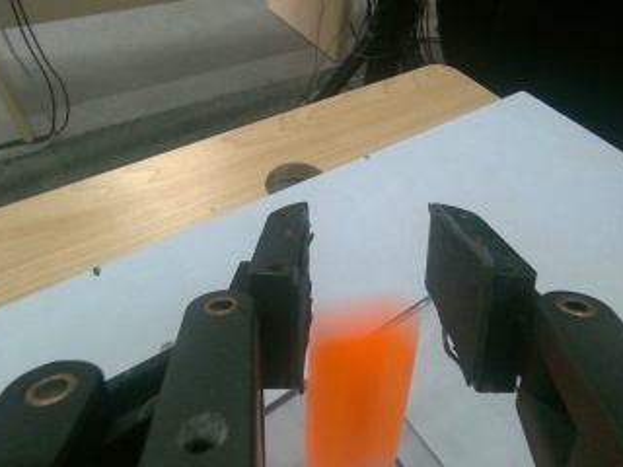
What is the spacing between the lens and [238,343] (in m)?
0.06

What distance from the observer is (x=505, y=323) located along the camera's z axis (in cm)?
7.4

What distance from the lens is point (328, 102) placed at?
404 millimetres

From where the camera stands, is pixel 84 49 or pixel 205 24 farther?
pixel 205 24

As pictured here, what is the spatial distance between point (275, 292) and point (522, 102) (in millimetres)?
397

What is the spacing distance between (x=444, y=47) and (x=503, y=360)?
1.31 metres

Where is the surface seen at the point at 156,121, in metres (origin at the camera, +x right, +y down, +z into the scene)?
(-0.520, -0.377, 1.434)

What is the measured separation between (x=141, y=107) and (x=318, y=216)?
1.40m

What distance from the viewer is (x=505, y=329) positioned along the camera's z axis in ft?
0.24

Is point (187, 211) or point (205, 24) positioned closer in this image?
point (187, 211)

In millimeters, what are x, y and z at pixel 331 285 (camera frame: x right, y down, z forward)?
(12, 30, 248)

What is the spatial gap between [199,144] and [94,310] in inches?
6.65

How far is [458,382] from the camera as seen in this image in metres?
0.21

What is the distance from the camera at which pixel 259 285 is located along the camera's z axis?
7.7 cm

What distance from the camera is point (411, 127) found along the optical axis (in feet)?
1.26

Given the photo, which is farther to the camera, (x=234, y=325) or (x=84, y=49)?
(x=84, y=49)

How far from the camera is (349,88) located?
1.58 metres

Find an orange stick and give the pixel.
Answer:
(361, 388)
